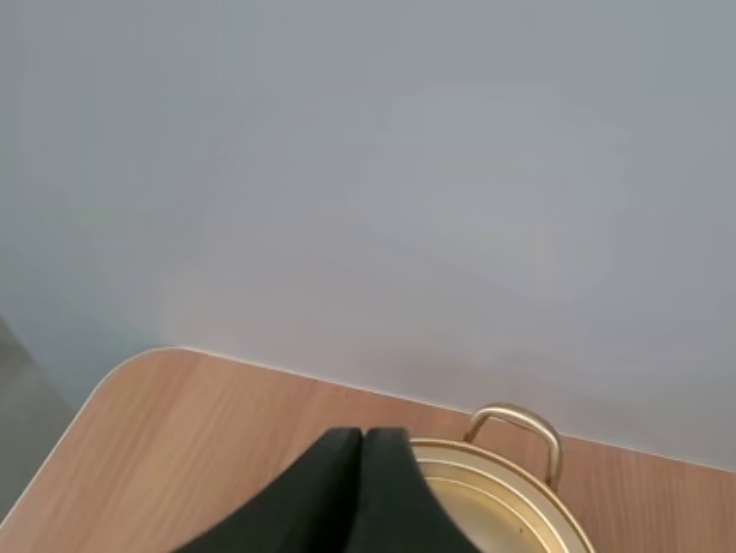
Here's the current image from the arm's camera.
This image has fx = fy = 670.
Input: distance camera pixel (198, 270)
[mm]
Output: 414
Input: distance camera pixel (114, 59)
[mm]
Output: 313
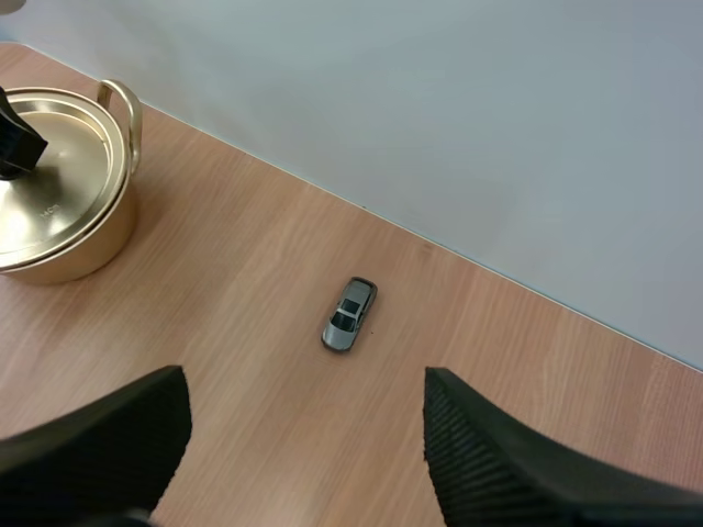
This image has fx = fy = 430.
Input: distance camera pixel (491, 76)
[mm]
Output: 229
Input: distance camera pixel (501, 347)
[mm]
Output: 362
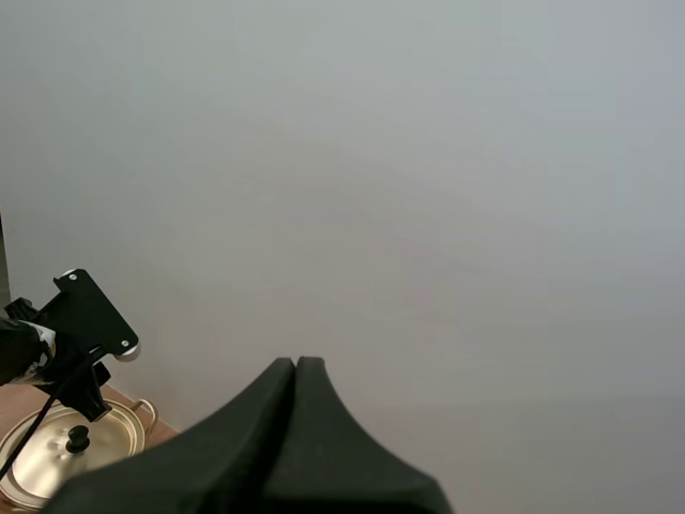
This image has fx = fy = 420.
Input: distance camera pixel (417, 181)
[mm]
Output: 429
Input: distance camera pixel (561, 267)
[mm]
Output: 401
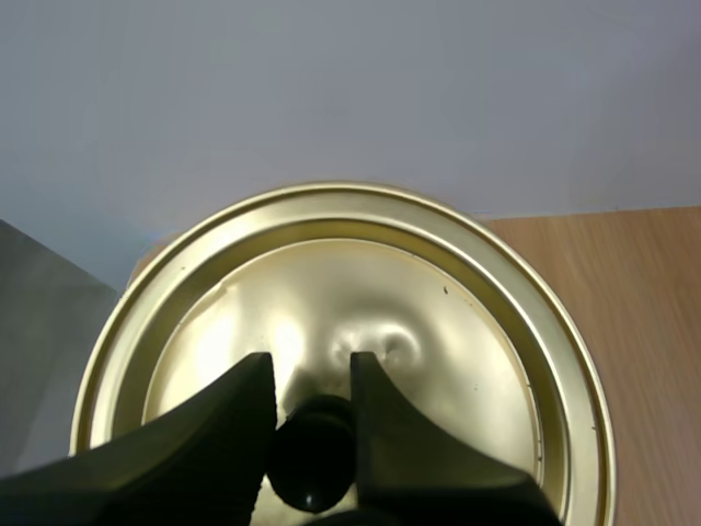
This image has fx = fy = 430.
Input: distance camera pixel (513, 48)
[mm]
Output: 254
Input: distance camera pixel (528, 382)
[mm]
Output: 134
